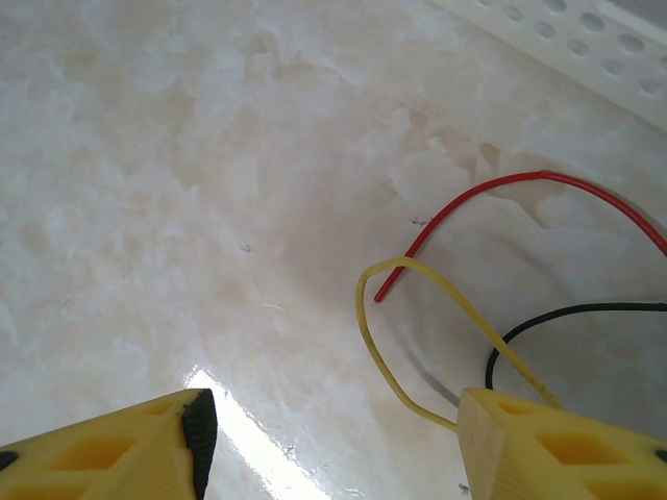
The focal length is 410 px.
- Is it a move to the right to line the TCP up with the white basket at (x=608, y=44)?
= yes
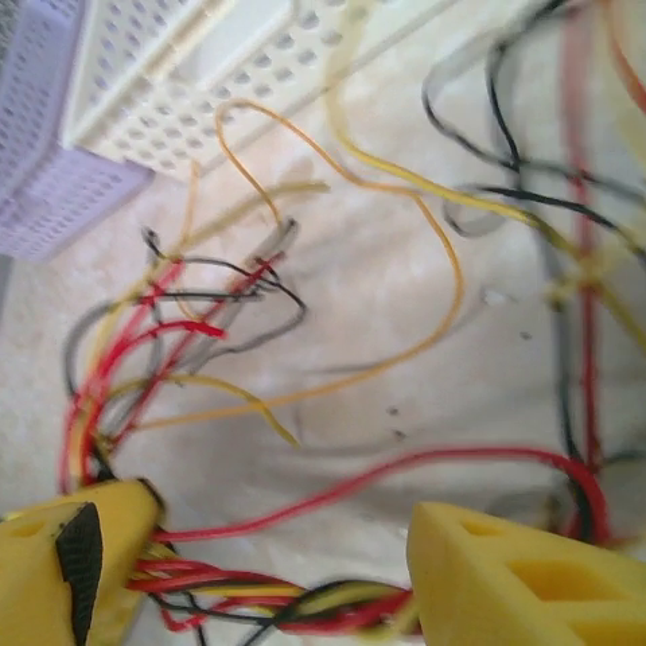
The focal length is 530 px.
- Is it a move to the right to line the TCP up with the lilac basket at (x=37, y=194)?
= no
